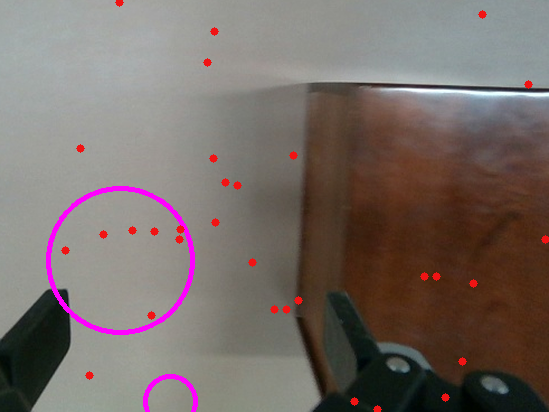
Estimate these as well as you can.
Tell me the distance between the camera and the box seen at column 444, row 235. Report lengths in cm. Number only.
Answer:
40.5
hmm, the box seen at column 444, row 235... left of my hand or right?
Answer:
right
